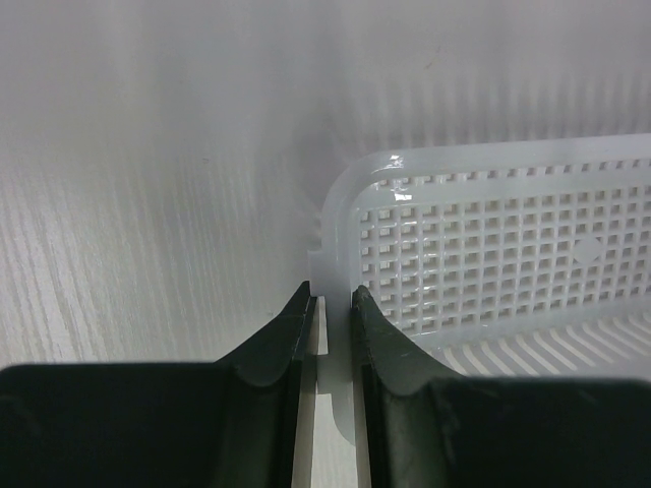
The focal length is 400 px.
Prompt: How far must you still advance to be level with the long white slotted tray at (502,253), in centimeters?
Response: 2.9

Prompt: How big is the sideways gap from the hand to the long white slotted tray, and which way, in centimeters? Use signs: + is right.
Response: 7.5

